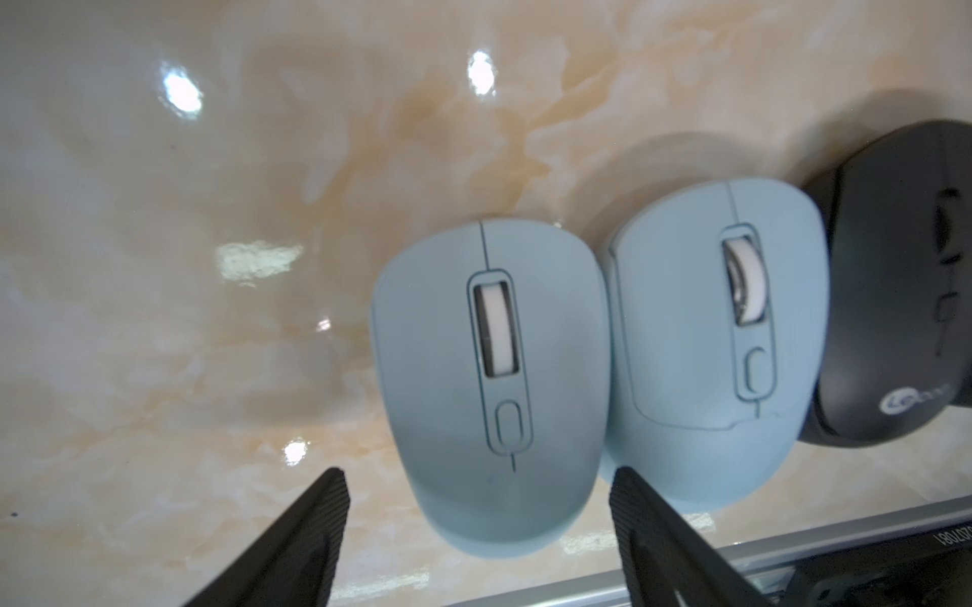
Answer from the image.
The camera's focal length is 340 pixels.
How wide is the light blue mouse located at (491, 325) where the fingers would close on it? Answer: 5.4 cm.
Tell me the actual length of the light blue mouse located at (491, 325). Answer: 8.2 cm.
